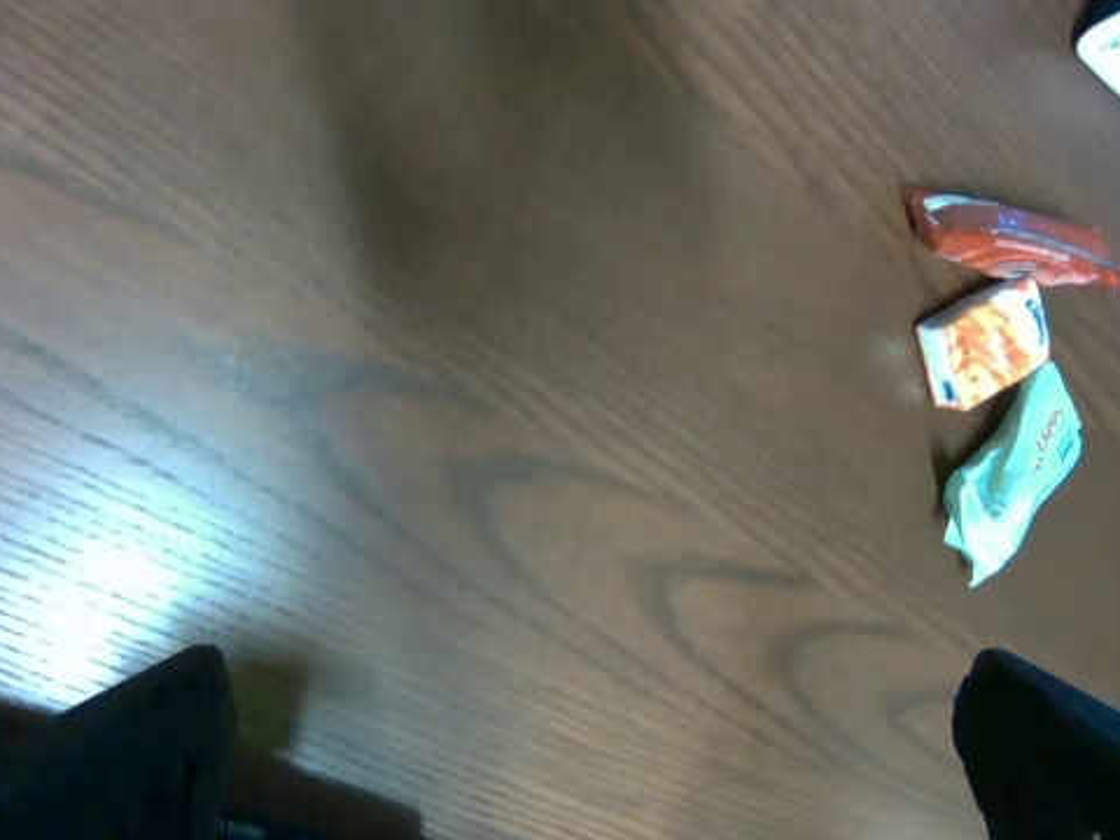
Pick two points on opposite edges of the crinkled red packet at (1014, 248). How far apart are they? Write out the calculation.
Real size ≈ 3.5 cm
Edge pixels: (1008, 275), (1024, 212)
Size in the image = √((1024 − 1008)² + (275 − 212)²) = 65 px
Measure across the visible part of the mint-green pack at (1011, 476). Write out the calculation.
Real size ≈ 11.1 cm
Edge pixels: (957, 547), (1071, 401)
Size in the image = √((1071 − 957)² + (547 − 401)²) = 185 px
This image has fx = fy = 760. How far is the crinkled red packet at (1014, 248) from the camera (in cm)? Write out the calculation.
Distance from the camera = focal length × real size / size in the image = 760 × 3.5 / 65 = 40.9 cm
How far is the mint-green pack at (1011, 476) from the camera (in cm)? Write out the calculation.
Distance from the camera = focal length × real size / size in the image = 760 × 11.1 / 185 = 45.6 cm
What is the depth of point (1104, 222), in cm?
48.7
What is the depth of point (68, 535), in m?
0.30
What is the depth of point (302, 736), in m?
0.34
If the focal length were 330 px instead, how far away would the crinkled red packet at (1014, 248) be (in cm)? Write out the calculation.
Distance from the camera = focal length × real size / size in the image = 330 × 3.5 / 65 = 17.8 cm
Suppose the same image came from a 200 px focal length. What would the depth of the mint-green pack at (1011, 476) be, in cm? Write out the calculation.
Distance from the camera = focal length × real size / size in the image = 200 × 11.1 / 185 = 12.0 cm
